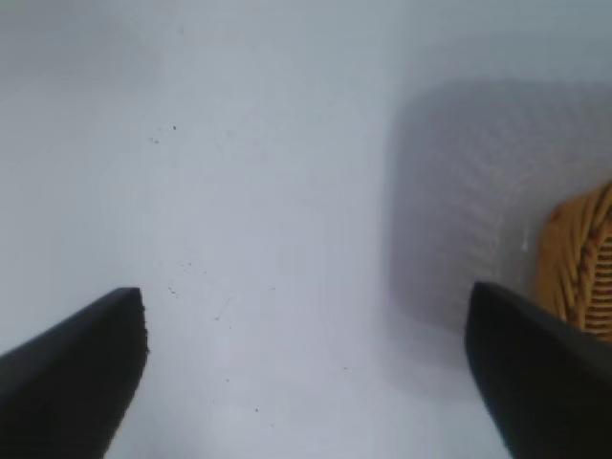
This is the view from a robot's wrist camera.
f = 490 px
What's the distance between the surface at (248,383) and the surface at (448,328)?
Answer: 5.2 inches
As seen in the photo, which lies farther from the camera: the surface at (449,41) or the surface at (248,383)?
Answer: My answer is the surface at (248,383).
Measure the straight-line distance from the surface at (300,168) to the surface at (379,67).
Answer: Best guess: 2.8 inches.
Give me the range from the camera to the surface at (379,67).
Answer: That's 10.7 inches.
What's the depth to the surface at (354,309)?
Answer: 12.1 inches.
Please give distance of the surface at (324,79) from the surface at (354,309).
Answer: Somewhere around 5.5 inches.
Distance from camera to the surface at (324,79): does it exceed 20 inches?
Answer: no
